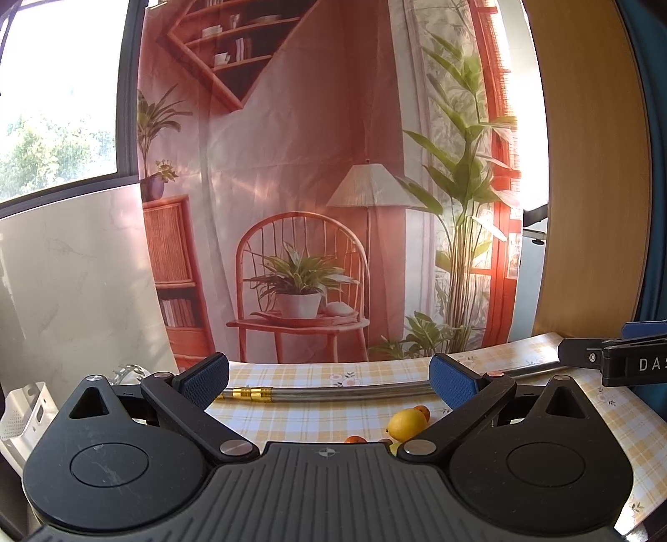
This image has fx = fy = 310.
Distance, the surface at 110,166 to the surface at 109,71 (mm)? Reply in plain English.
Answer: Somewhere around 479 millimeters.
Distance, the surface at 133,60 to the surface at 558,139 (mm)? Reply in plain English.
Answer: Somewhere around 1576 millimeters.
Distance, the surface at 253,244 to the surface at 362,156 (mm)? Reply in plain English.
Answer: Somewhere around 392 millimeters.
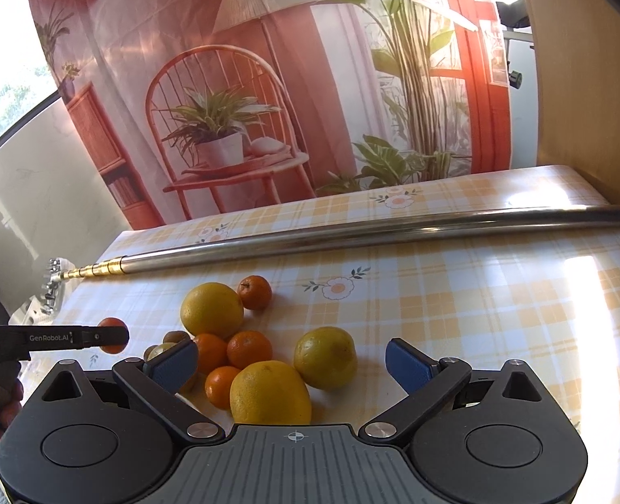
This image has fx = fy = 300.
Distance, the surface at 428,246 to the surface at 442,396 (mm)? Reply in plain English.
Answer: Somewhere around 259 millimeters.
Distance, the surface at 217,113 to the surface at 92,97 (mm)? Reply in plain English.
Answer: Somewhere around 450 millimeters.
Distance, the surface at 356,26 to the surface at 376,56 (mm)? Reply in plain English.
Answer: Somewhere around 79 millimeters.
